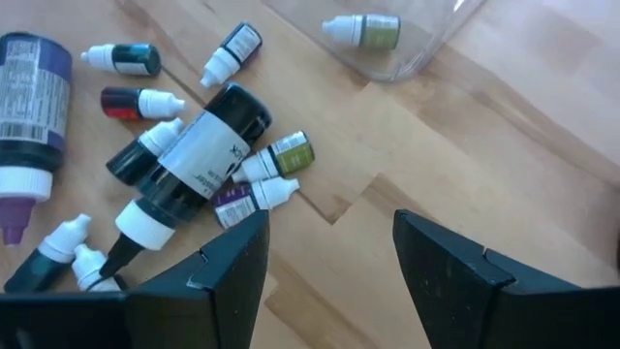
Tell me which is farther from the gripper's fingertips, the printed white label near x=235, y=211 or the white cap near x=223, y=66.
A. the white cap
B. the printed white label
A
left or right: which way does the purple-labelled bottle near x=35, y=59 go to reach the white cap near x=223, y=66?
A. right
B. left
A
Moving 20 cm along the pointing direction, do the gripper's fingertips undershoot the purple-labelled bottle?
A. Yes
B. No
B
From what you can see on screen, is the printed white label up or down from the purple-labelled bottle?
A. down
B. up
A
